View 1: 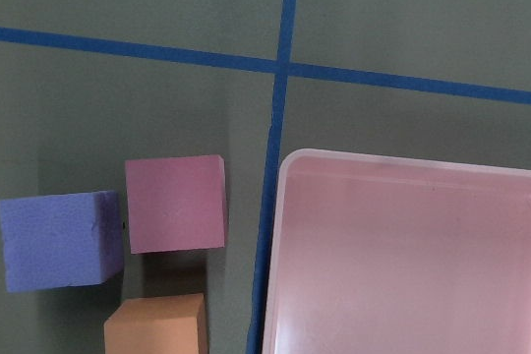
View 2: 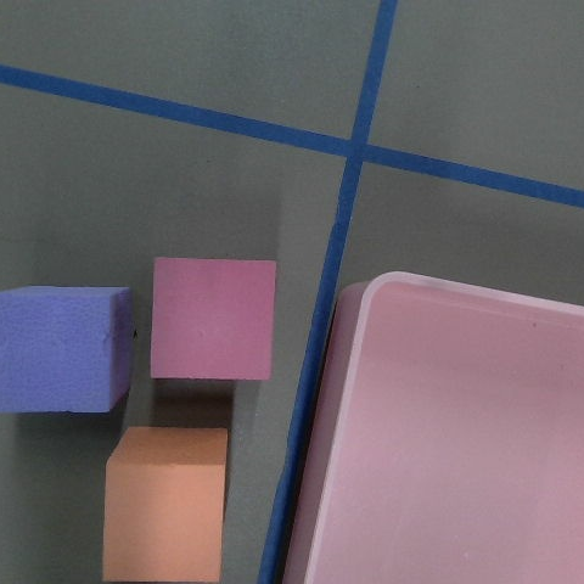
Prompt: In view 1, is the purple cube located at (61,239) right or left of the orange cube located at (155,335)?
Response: left

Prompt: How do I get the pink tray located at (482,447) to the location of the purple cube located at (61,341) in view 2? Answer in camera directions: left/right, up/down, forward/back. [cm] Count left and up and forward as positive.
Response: 23.2, 7.1, -7.1

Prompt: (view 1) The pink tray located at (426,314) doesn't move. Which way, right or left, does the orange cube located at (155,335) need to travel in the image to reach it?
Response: right

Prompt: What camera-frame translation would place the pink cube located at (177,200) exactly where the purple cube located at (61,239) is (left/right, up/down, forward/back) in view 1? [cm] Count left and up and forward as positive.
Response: 7.2, -2.5, -0.4

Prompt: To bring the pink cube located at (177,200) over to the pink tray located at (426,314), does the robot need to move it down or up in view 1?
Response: down

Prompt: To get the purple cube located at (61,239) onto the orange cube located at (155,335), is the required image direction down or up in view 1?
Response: down

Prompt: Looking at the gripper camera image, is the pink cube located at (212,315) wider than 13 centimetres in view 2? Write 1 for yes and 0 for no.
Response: 0

